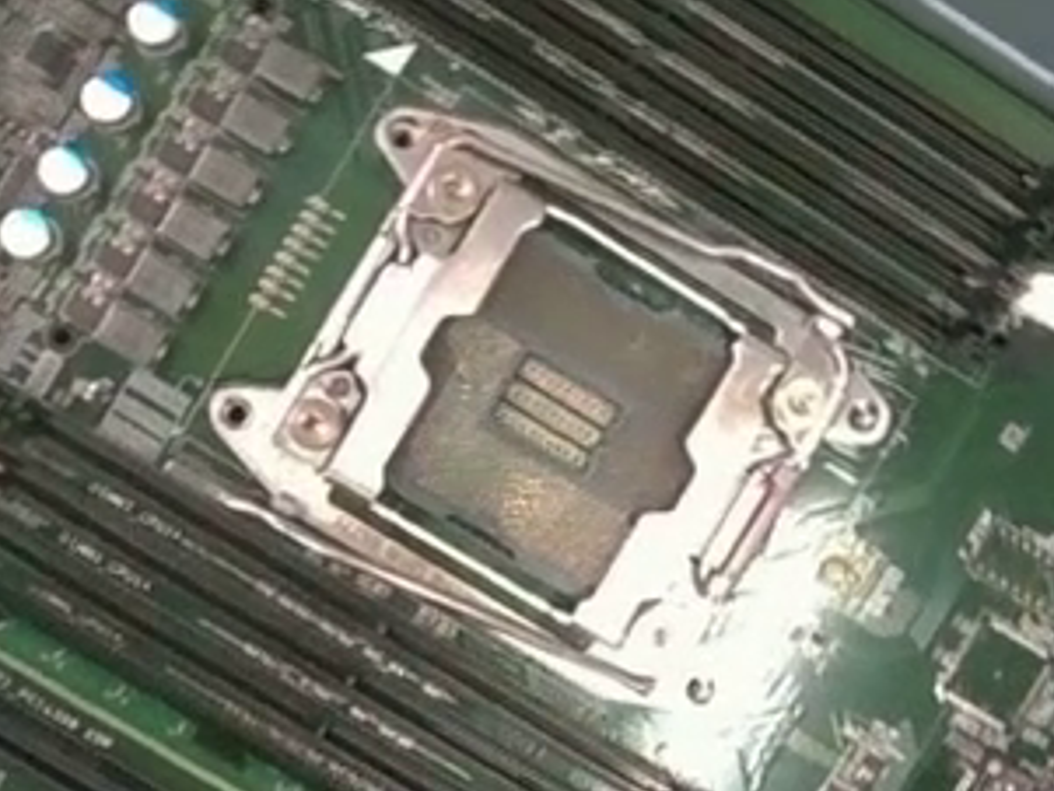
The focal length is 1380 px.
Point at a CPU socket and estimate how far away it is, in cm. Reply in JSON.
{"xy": [562, 404], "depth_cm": 23.8}
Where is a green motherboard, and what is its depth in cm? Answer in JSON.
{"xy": [982, 614], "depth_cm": 24.5}
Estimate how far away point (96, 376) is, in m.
0.24
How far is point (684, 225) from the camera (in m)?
0.24
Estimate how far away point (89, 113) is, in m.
0.23
